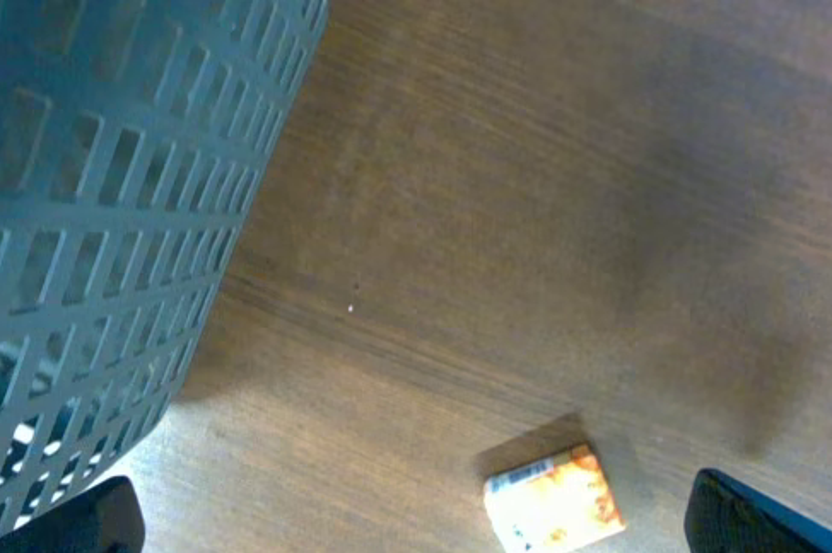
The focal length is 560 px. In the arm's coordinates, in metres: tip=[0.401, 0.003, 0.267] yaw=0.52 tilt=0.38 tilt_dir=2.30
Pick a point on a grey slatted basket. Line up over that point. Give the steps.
Grey slatted basket: pixel (77, 125)
Where the gripper would land: (452, 327)
Offset right in the image ~ -0.099 m
Offset up in the image ~ 0.079 m
Image right, in the arm's axes = (cos(yaw), sin(yaw)) = (cos(0.52), sin(0.52)) = (0.868, 0.497)
Image up, in the arm's axes = (-sin(yaw), cos(yaw)) = (-0.497, 0.868)
Move = offset right * image right + offset up * image up = -0.099 * (0.868, 0.497) + 0.079 * (-0.497, 0.868) = (-0.125, 0.019) m
Target = tip + move = (0.401, 0.003) + (-0.125, 0.019) = (0.276, 0.022) m
Distance to move = sqrt((-0.125)**2 + 0.019**2) = 0.126 m
Lined up already (within 0.02 m)? 0.126 >= 0.02, so no
